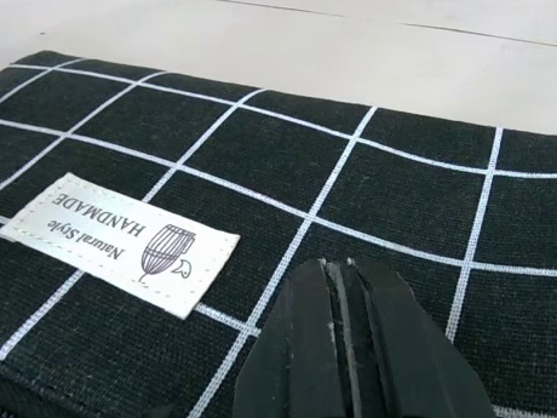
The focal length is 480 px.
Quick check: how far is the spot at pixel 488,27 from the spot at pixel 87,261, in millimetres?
Roughly 212 mm
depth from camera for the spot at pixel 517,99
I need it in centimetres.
Roughly 18 cm
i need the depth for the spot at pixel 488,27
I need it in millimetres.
Roughly 231 mm
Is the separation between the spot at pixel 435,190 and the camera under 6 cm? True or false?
False
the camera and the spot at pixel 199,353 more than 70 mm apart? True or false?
True
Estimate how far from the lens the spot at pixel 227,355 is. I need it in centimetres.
Roughly 10 cm
